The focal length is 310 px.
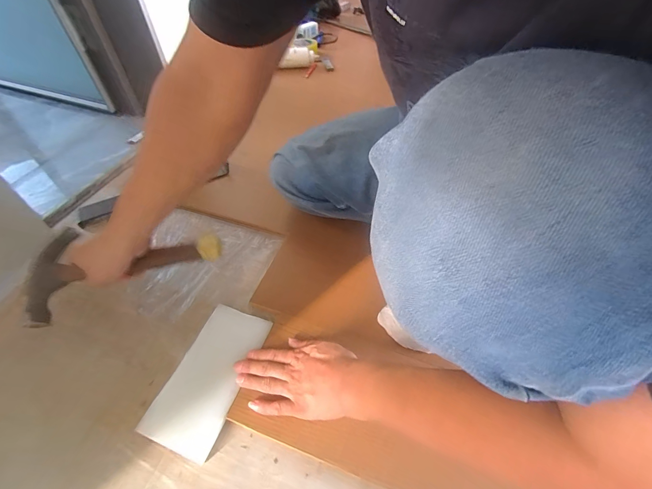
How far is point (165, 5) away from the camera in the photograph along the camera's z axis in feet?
2.597

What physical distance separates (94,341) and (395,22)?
1.987ft

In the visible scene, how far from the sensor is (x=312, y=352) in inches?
16.90

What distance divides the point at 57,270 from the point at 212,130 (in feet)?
1.138

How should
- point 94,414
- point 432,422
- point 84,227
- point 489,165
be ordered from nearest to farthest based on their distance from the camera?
point 489,165 < point 432,422 < point 94,414 < point 84,227

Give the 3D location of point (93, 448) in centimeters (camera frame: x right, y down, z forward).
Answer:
(-30.5, 26.7, 40.7)

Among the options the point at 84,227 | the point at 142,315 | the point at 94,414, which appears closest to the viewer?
the point at 94,414

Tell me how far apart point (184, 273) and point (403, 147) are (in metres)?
0.560

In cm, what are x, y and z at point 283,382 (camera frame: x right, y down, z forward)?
(-5.7, 18.6, 41.8)

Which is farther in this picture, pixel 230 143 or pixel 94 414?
pixel 94 414

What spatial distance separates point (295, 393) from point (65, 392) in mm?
348

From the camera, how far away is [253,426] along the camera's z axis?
1.344 feet

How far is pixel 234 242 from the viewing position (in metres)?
0.637

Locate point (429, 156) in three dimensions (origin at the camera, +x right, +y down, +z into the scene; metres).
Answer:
(0.037, -0.031, 0.111)

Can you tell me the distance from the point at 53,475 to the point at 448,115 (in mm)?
577

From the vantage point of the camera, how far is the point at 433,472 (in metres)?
0.385

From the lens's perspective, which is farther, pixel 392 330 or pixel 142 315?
pixel 142 315

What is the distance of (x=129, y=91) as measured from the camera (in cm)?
91.3

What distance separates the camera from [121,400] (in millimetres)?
448

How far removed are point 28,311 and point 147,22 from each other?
27.99 inches

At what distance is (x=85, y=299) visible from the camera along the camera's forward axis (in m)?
0.559

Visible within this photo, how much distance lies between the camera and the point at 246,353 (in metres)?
0.482
